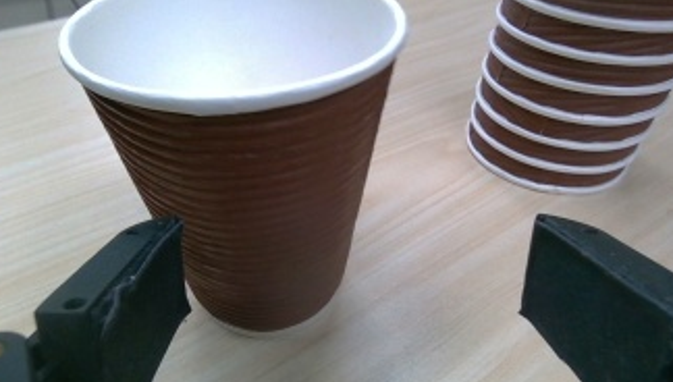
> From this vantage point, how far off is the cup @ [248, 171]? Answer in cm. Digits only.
10.9
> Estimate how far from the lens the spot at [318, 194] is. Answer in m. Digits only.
0.124
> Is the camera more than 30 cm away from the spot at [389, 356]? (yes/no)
No
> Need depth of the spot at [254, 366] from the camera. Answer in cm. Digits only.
16.1
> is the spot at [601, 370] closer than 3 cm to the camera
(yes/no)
No
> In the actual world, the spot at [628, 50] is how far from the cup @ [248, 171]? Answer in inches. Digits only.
6.6
